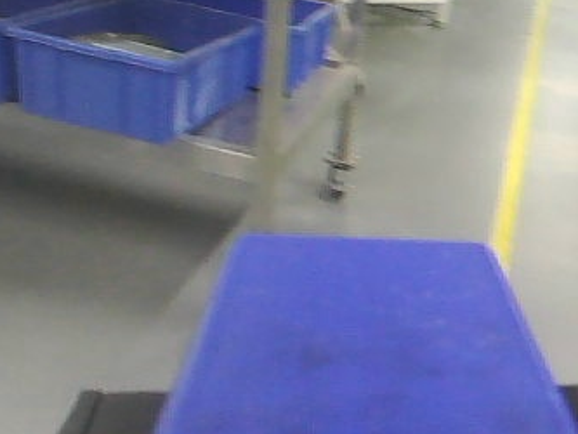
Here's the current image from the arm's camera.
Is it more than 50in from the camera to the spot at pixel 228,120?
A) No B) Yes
B
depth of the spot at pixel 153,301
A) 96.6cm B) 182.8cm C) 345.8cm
B
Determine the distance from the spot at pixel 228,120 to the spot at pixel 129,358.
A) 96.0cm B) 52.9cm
B
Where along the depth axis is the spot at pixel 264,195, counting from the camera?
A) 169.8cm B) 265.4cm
A
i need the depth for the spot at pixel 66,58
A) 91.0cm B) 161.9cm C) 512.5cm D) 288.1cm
B
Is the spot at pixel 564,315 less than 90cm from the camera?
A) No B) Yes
A
